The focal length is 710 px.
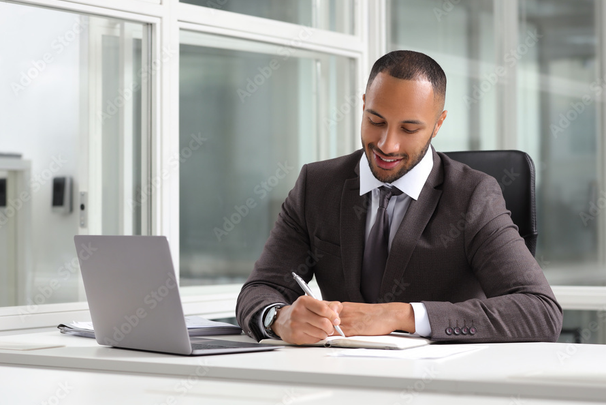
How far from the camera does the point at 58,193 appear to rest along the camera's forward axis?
9.12 feet

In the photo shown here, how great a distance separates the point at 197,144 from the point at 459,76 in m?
1.46

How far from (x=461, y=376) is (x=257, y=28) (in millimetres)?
2535

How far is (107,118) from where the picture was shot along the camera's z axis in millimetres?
2908

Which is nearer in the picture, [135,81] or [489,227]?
[489,227]

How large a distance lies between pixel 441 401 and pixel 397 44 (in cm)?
317

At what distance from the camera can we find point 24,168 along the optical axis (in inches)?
105

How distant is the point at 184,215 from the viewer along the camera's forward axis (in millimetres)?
3123

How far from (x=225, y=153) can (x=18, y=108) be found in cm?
96

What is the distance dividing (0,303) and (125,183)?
0.67 metres

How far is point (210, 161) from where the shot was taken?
127 inches

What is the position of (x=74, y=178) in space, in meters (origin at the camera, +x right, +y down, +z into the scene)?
(-0.90, -0.10, 2.83)

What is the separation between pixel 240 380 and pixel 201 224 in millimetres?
2127

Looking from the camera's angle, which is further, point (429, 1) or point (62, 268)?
point (429, 1)

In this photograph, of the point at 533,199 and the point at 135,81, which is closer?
the point at 533,199

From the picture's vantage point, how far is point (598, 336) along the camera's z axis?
3.41 meters

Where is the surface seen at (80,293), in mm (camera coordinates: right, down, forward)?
(-873, 356, 2815)

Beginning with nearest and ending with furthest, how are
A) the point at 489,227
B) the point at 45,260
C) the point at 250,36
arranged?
the point at 489,227
the point at 45,260
the point at 250,36

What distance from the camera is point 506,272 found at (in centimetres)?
165

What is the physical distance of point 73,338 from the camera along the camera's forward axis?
158 centimetres

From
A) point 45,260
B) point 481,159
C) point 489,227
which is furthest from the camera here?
point 45,260

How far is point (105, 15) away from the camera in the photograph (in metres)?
2.82

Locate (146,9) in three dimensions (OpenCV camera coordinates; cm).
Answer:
(-64, -79, 291)
